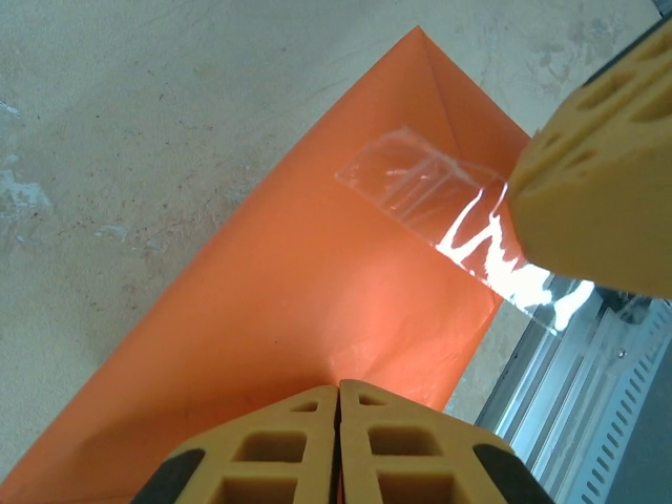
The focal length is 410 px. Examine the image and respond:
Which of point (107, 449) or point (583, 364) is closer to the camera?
point (107, 449)

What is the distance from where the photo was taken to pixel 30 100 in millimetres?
207

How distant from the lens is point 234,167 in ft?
0.801

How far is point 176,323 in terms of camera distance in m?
0.083

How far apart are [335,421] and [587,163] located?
61 millimetres

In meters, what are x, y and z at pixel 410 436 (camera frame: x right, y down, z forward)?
(0.014, 0.033, 0.071)

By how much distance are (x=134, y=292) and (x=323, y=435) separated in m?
0.180

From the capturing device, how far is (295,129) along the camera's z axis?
263mm

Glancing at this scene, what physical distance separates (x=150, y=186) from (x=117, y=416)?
0.172 metres

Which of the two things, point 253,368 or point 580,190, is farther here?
point 253,368

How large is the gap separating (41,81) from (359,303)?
0.216m

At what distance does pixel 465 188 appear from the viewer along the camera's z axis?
4.39 inches

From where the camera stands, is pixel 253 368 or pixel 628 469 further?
pixel 628 469

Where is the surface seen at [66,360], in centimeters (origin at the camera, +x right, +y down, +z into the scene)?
(-13.1, 5.5, 20.0)

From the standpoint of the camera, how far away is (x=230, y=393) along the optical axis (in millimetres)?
85

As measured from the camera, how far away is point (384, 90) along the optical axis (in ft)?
0.360

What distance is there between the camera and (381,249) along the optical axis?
10.2 cm

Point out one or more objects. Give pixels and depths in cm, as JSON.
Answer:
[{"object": "paper", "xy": [284, 284], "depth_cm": 9.2}]
